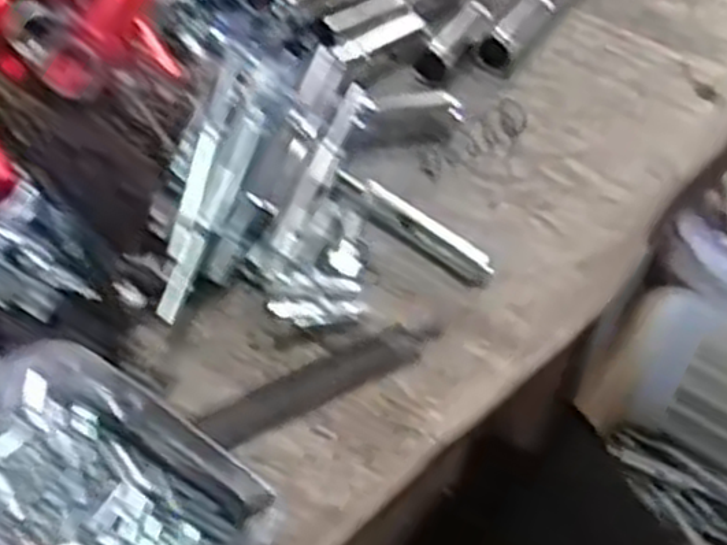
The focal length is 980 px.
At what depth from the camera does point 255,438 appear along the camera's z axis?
0.507 metres

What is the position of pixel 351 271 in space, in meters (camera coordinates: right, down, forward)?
(-0.006, -0.001, 0.565)

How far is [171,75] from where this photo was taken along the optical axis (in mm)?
619

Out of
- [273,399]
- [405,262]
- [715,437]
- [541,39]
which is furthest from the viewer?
[715,437]

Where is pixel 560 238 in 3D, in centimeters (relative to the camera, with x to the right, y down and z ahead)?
(12.2, -2.1, 59.8)

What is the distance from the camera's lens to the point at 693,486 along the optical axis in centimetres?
105.4

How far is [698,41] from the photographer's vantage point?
2.385 ft

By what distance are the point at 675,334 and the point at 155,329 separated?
2.056ft

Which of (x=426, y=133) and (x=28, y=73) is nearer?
(x=28, y=73)

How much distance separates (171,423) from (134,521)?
1.83 inches

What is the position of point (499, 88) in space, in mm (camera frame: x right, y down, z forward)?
(98, -132, 693)

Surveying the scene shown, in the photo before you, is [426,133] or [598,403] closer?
[426,133]

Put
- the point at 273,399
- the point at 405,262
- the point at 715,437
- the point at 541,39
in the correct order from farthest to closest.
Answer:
the point at 715,437 > the point at 541,39 > the point at 405,262 > the point at 273,399

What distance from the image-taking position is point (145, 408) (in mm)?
483

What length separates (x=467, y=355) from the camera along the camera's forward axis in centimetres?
54.5

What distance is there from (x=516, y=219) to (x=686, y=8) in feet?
0.910

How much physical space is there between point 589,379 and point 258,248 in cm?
61.8

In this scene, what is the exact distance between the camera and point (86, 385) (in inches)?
19.41

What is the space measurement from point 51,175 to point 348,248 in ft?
0.546

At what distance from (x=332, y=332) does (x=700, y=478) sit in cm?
66.8

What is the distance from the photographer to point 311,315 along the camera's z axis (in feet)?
1.772

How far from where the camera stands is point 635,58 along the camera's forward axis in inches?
28.18

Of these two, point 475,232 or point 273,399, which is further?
point 475,232
